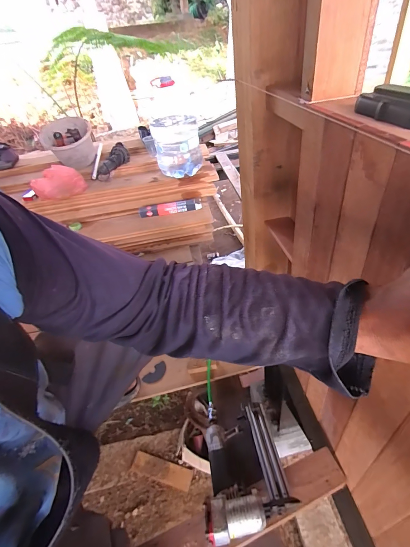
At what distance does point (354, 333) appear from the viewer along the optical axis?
0.630 feet

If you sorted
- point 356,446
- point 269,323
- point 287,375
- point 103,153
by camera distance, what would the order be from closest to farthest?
point 269,323
point 356,446
point 287,375
point 103,153

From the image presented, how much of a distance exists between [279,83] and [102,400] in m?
0.672

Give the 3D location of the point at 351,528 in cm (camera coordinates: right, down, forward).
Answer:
(35.8, 61.8, 70.7)

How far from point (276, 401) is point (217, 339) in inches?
47.41

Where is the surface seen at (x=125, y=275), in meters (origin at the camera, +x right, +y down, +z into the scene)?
(-0.076, 0.001, 0.276)

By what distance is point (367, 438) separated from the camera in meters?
0.446

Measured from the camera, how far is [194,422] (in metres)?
1.364

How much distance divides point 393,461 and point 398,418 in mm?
88

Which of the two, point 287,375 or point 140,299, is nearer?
point 140,299

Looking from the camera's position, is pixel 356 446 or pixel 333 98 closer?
pixel 333 98

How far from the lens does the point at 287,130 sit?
1.919ft

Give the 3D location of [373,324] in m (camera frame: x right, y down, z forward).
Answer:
(0.112, 0.034, 0.186)

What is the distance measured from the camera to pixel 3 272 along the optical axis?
201 mm

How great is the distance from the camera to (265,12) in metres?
0.478

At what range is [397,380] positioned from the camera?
1.102 feet

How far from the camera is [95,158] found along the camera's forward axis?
1.691 m

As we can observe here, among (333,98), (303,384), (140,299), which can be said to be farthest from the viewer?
(303,384)

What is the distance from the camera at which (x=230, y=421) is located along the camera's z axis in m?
0.685

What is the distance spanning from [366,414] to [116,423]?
4.889ft

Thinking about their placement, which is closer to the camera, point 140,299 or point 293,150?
point 140,299

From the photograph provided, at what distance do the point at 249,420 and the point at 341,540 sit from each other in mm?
900

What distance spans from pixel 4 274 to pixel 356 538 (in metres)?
0.937
